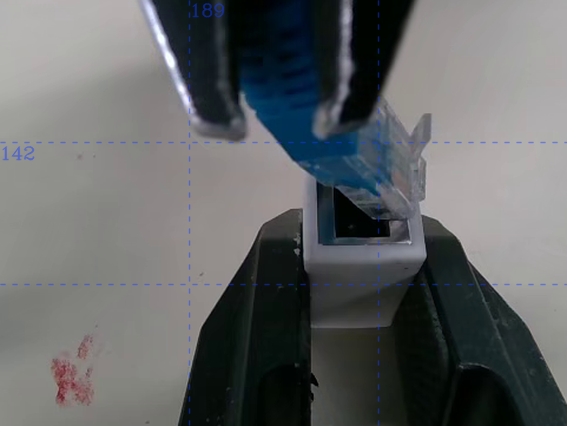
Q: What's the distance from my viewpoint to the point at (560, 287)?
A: 0.09 meters
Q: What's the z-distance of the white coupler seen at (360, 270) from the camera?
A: 0.07 meters
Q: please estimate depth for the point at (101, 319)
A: 0.10 meters
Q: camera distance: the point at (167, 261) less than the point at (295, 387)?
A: No
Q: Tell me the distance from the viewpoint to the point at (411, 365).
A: 0.07 meters
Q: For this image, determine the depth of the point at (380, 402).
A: 0.08 meters
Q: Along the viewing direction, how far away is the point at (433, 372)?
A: 0.06 meters
